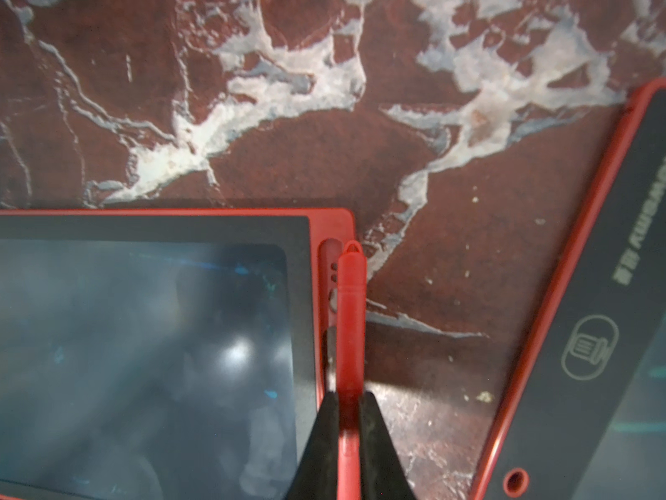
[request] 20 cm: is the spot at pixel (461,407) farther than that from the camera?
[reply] no
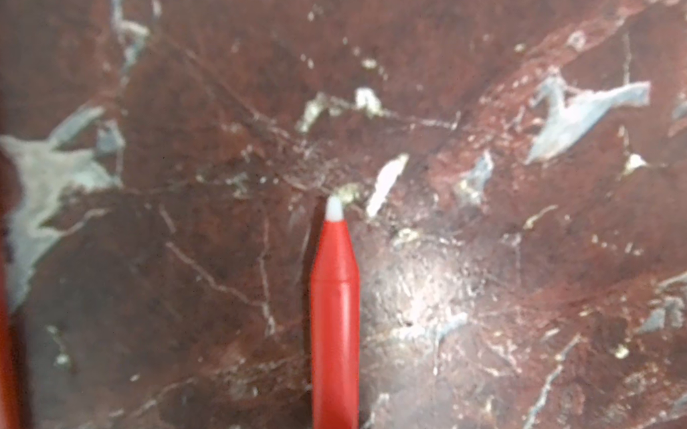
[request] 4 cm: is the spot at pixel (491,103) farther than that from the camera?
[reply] yes
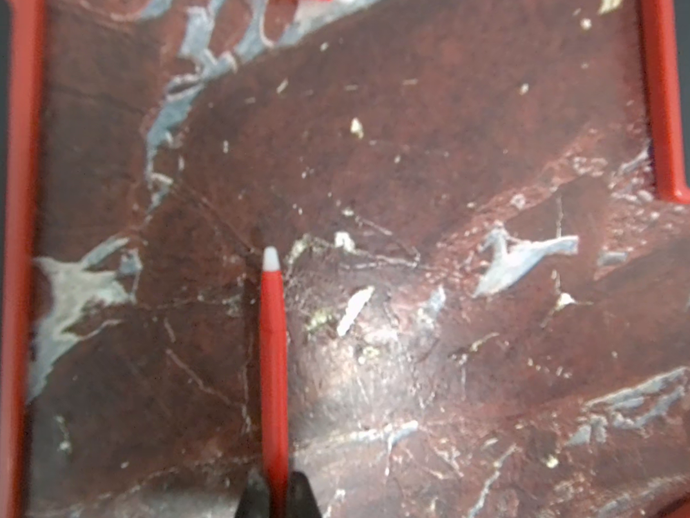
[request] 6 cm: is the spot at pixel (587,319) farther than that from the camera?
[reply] yes
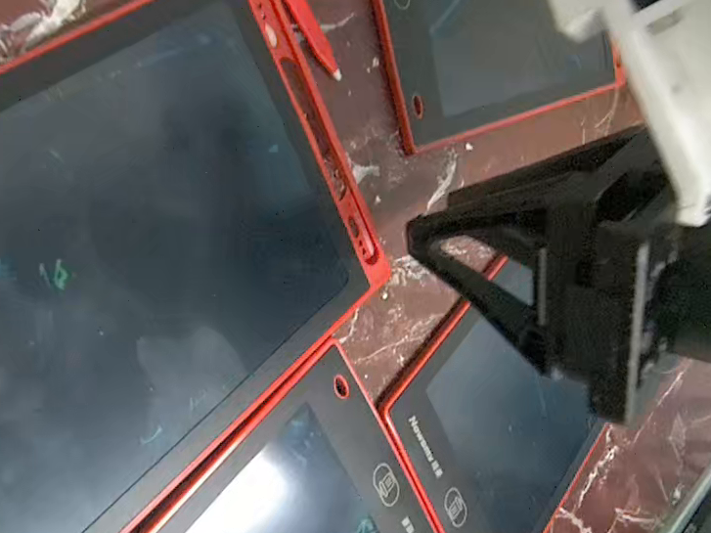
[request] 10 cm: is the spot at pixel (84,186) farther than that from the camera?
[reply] yes
